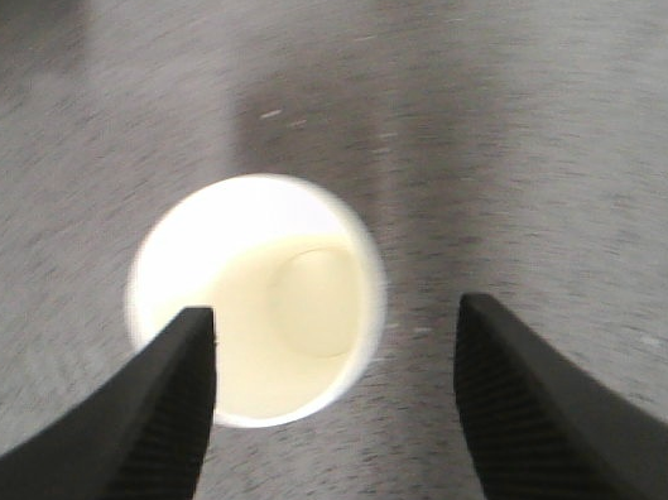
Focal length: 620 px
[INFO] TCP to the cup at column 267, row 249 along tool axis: 18 centimetres
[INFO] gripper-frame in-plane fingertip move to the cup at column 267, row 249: Left by 3 centimetres, then down by 8 centimetres
